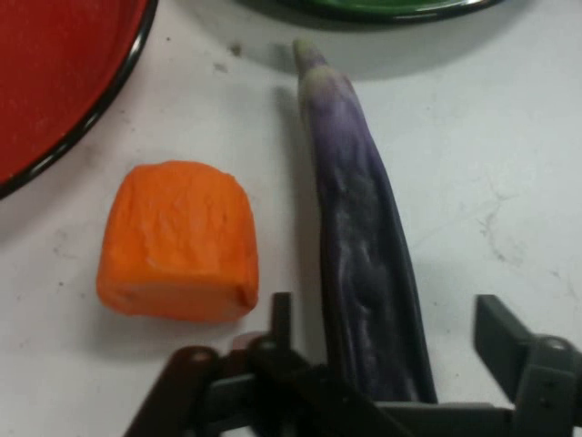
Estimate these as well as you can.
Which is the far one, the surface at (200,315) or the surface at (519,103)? The surface at (519,103) is the farther one.
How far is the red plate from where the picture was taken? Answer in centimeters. Estimated at 26.2 cm.
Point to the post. I'd need a view that shows the post, and this one doesn't.
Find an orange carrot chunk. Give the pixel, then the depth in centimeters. (176,242), 19.1 cm
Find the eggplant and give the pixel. (356,219)
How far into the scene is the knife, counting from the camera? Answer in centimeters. I can't find the knife in this picture.
